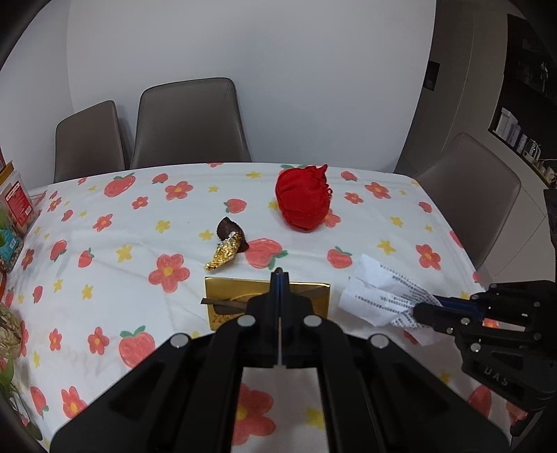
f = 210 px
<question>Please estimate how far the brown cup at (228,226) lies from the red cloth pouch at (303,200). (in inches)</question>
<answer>4.0 inches.</answer>
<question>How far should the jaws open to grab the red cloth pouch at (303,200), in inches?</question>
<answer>2.9 inches.</answer>
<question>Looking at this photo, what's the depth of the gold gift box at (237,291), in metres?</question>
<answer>0.149 metres.</answer>
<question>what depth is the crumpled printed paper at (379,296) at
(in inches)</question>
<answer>5.6 inches.</answer>
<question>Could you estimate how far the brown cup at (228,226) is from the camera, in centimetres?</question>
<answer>27.0 centimetres.</answer>
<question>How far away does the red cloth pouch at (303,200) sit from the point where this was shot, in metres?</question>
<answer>0.256 metres.</answer>
